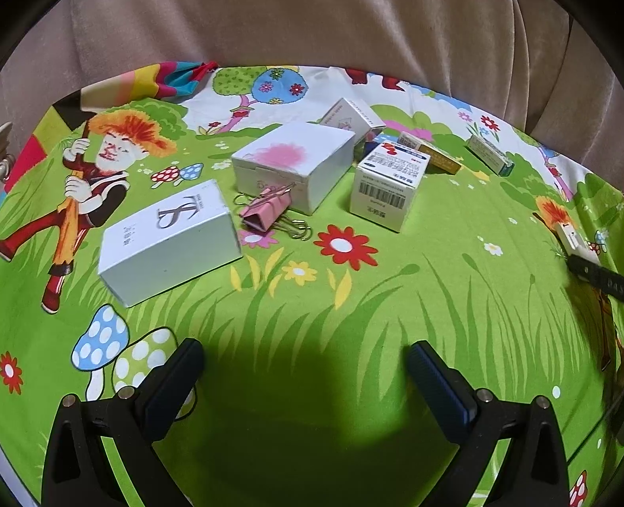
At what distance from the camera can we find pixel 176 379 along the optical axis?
76mm

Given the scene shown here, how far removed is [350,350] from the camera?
0.112m

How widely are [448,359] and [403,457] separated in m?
0.057

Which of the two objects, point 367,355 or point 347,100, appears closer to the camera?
point 367,355

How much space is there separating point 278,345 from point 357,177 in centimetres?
11.2

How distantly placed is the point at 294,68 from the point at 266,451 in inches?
19.55

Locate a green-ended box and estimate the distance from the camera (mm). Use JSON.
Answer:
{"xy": [490, 153], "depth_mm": 260}

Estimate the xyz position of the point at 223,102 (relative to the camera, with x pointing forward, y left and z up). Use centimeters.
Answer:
(35.1, 15.1, 26.8)

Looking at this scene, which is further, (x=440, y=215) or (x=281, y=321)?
(x=440, y=215)

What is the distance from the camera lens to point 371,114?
0.678 feet

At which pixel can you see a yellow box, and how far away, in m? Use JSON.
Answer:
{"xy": [442, 157], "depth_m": 0.213}

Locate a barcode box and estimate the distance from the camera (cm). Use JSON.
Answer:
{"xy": [389, 186], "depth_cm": 14.3}

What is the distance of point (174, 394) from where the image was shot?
0.235 ft

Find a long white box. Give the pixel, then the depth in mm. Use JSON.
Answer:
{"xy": [172, 241], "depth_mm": 113}

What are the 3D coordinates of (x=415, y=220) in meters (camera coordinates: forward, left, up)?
(0.177, -0.081, 0.026)

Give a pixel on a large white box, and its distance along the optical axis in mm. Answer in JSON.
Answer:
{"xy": [294, 166], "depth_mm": 154}

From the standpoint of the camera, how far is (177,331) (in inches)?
4.46

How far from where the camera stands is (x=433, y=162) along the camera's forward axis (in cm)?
21.3

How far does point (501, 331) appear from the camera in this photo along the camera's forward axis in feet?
0.379

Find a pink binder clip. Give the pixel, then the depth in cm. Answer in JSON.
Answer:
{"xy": [269, 212], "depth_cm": 15.3}

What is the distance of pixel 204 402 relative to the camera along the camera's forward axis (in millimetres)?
91

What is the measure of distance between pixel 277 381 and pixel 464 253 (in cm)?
15.4

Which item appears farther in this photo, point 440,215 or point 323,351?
point 440,215
